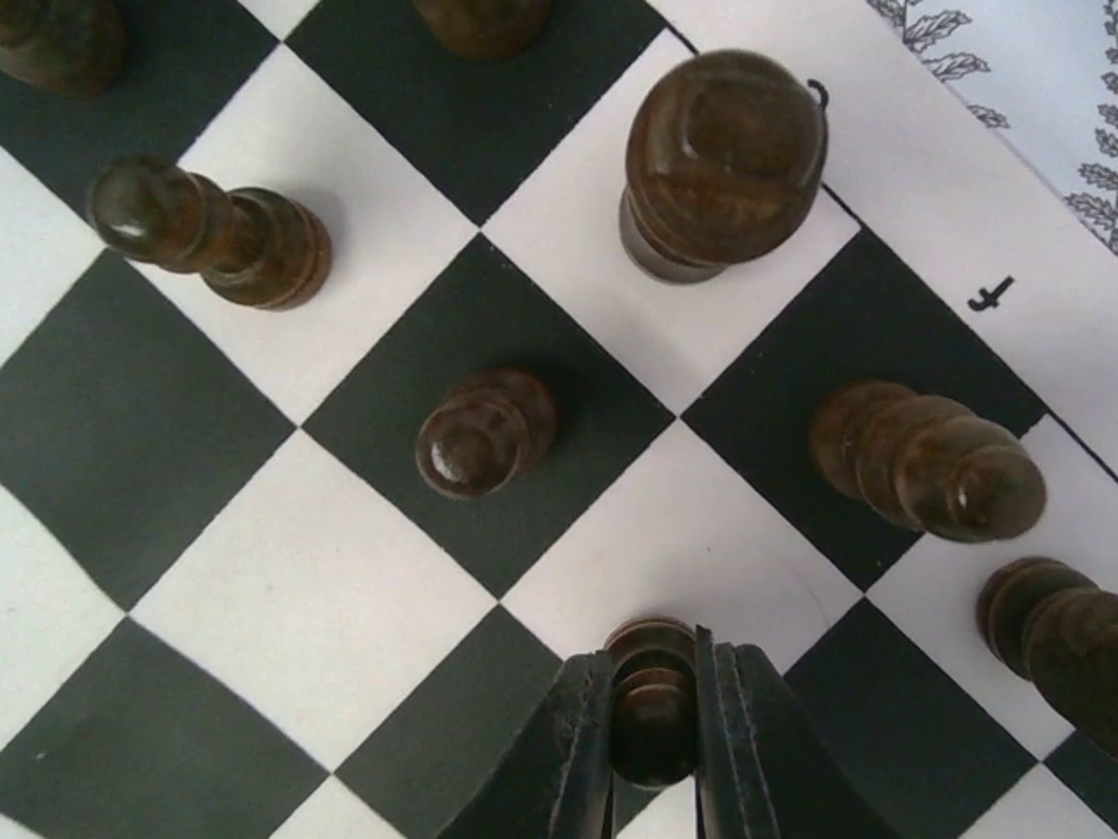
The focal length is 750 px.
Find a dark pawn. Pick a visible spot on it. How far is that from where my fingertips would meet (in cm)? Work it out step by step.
Where the fingertips would meet: pixel (666, 693), depth ≈ 9.5 cm
Dark pawn: pixel (238, 236), depth ≈ 8.7 cm
Forward = object depth − fingertip depth = 8.7 − 9.5 = -0.8 cm
Right of the fingertips ≈ -5.0 cm
Down from the fingertips ≈ -5.6 cm
Straight-line distance = √(forward² + right² + down²) = √((-0.8)² + (-5.0)² + (-5.6)²) = 7.5 cm
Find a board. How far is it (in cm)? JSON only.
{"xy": [243, 638], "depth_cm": 10.8}
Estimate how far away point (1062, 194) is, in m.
0.103
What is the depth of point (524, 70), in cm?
10.0
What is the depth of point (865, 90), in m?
0.101
